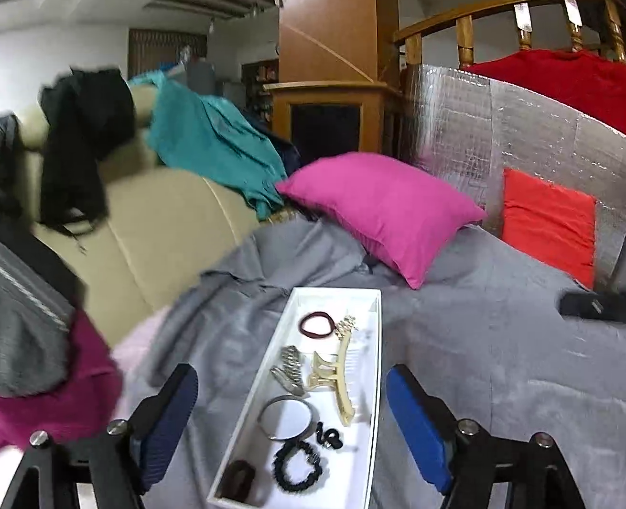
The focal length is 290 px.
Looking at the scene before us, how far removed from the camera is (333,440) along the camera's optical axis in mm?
254

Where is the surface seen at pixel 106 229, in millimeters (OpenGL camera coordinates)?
(-343, 52, -407)

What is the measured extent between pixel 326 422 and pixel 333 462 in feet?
0.166

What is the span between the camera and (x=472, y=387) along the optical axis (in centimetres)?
33.3

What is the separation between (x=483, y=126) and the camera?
2.856 feet

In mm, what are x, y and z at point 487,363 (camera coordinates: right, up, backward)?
(277, -158, -377)

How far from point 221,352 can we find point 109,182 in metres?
0.414

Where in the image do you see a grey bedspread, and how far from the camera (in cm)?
[504, 392], 32.3 cm

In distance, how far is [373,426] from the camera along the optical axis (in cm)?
24.7

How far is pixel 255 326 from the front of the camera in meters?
0.445

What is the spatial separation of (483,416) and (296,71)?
111.2 cm

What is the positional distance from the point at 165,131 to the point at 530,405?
848 millimetres

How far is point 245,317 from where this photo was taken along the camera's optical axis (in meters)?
0.450

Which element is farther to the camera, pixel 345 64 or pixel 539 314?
pixel 345 64

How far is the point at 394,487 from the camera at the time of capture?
0.697 feet

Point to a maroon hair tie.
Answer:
(317, 324)

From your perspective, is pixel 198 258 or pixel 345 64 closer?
pixel 198 258

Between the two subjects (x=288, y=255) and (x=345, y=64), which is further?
(x=345, y=64)

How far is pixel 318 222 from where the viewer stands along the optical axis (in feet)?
2.241

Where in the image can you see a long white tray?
(369, 378)
